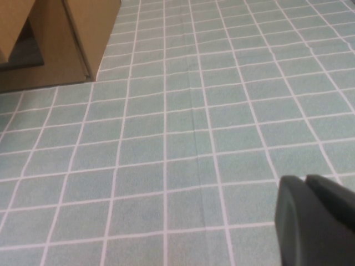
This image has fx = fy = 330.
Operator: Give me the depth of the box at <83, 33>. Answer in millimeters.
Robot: Maybe 382 mm.
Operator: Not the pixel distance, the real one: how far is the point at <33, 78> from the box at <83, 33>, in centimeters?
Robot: Around 8.2 cm.
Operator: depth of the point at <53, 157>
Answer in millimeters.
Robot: It's 309 mm away.
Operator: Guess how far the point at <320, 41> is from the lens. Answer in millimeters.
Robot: 416 mm.
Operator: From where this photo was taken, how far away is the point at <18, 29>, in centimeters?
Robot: Approximately 27.0 cm.
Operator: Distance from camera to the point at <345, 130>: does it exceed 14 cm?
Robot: yes
